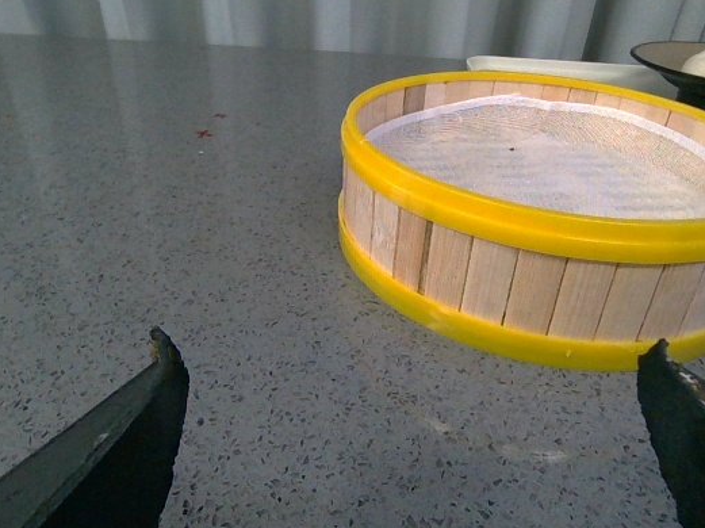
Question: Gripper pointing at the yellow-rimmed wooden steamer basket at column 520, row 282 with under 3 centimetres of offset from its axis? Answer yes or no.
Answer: no

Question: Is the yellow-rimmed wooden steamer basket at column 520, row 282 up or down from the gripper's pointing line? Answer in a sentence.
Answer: To aim directly at the yellow-rimmed wooden steamer basket at column 520, row 282, the end effector must shift, in its own frame, down.

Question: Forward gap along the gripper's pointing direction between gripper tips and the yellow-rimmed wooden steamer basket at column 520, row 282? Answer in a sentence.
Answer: Measured along the approach axis, the fingertips are short of the yellow-rimmed wooden steamer basket at column 520, row 282 by 3.7 inches.

